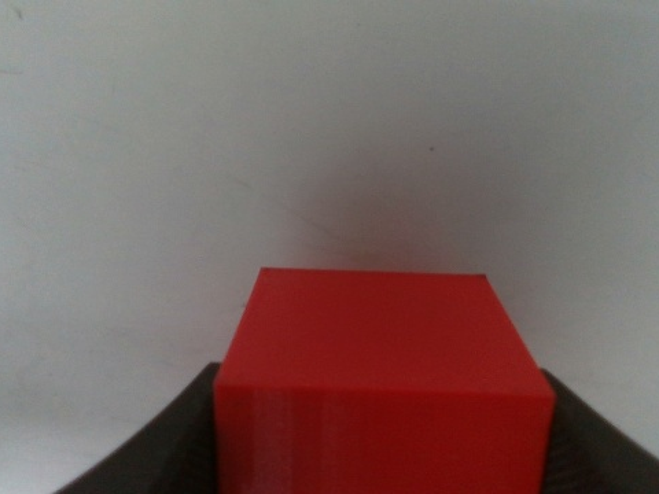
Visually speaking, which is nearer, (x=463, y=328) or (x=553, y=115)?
(x=463, y=328)

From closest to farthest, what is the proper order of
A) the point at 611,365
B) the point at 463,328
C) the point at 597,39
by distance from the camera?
the point at 463,328
the point at 597,39
the point at 611,365

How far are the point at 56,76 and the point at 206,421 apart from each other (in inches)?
3.58

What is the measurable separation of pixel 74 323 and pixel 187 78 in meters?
0.068

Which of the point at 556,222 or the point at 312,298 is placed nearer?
the point at 312,298

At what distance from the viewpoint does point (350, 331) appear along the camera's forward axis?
0.107 metres

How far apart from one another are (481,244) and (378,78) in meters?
0.046

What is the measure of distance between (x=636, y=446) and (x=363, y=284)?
0.057m

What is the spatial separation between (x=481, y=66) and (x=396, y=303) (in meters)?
0.058

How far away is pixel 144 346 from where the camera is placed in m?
0.160

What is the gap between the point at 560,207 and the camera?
0.145m

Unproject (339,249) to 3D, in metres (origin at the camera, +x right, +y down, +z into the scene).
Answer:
(0.002, 0.001, 0.150)

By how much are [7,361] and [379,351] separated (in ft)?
0.367

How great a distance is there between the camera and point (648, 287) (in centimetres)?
14.9

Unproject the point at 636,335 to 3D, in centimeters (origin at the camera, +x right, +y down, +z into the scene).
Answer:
(7.6, 2.2, 15.3)

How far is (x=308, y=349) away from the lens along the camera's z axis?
0.329 feet

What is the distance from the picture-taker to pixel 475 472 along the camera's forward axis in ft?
0.309

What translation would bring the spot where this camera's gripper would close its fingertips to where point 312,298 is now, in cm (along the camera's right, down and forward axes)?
(-1.2, -2.2, 0.1)

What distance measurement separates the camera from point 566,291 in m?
0.151

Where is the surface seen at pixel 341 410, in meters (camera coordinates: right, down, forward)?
(0.002, 0.024, 0.091)

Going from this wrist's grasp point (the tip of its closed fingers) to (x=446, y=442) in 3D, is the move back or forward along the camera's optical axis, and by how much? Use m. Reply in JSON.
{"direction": "back", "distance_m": 0.026}

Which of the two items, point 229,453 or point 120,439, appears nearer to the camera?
point 229,453

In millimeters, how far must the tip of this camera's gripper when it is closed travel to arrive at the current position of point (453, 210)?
53

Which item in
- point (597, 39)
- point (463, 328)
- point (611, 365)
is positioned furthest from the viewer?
point (611, 365)

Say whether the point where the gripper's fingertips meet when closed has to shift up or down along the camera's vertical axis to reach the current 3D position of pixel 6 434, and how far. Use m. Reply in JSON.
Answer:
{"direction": "down", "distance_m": 0.019}

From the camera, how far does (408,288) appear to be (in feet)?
0.411

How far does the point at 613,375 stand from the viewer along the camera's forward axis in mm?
156
